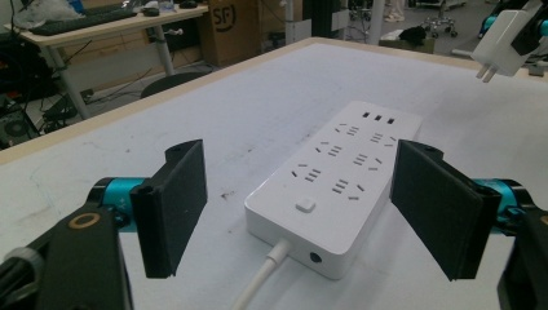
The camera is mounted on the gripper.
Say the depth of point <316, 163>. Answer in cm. 25.3 centimetres
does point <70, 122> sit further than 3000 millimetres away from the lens no
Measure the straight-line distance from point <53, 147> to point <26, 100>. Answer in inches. 97.0 inches
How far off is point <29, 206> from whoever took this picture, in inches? 10.6 inches
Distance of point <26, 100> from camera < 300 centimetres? yes
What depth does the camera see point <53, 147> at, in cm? 35.5 centimetres
